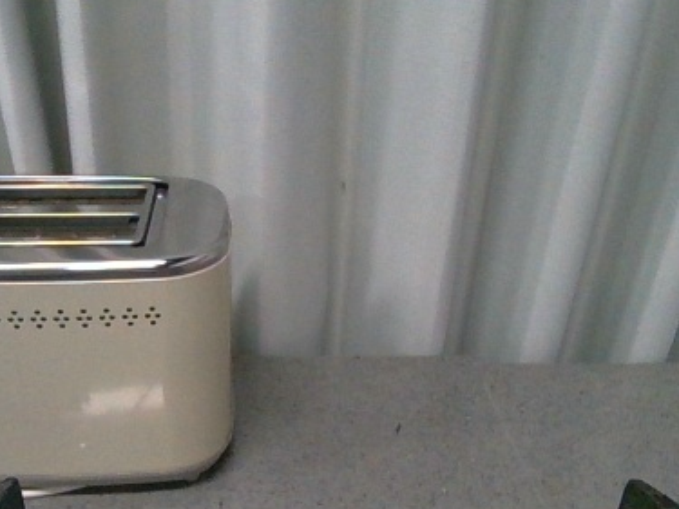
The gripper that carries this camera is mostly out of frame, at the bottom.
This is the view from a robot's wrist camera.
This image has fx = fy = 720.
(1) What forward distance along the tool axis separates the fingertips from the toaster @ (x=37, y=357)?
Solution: Roughly 0.297 metres ahead of the tips.
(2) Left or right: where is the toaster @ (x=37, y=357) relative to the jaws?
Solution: Looks like left.
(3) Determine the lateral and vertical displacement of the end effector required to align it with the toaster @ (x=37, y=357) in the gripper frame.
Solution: Shift 0.137 metres to the left and 0.161 metres down.
